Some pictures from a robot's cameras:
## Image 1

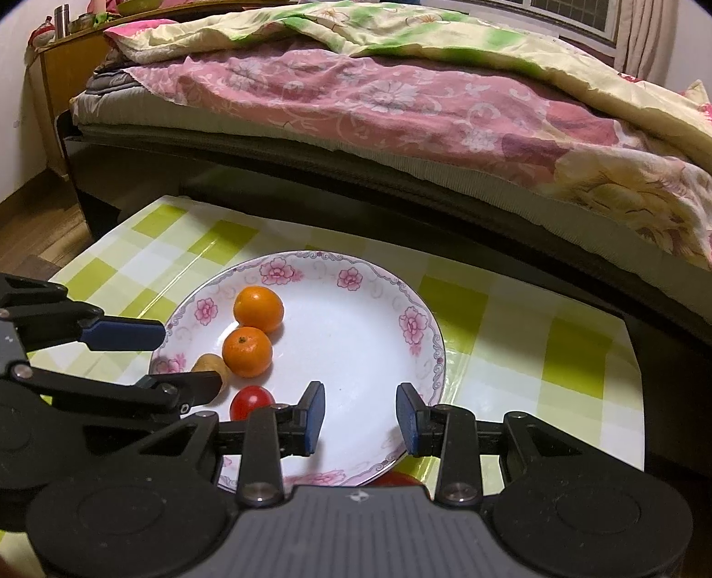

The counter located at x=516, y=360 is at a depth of 22.1 cm.
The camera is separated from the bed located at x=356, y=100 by 22.2 cm.
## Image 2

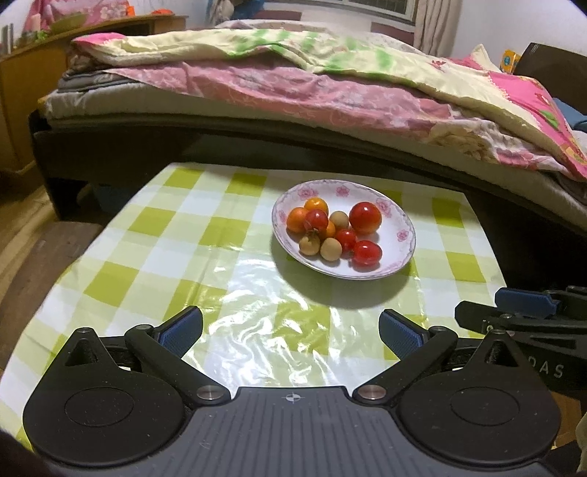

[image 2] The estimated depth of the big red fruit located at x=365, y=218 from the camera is 33.1 cm.
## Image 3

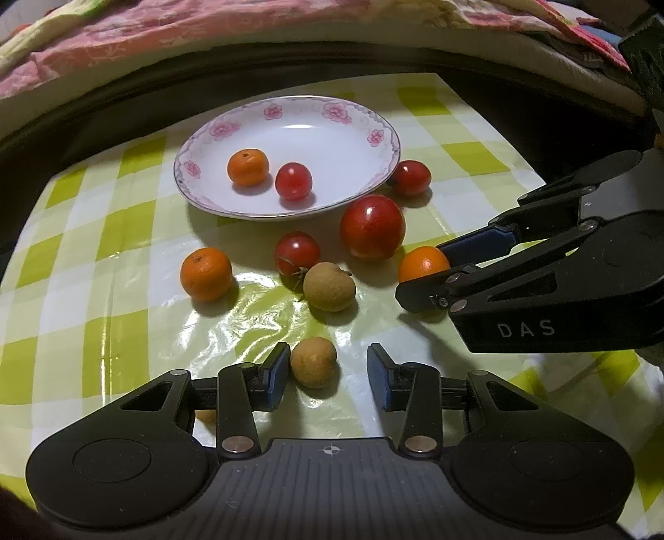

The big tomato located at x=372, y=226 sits 17.6 cm from the camera.
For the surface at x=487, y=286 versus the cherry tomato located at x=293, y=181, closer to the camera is the surface at x=487, y=286.
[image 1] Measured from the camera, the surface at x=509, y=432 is 7.7 cm away.
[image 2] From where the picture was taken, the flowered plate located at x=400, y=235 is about 33.6 cm away.
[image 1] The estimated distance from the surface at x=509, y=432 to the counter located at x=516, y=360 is 16.4 cm.
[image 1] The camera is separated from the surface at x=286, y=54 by 26.1 cm.
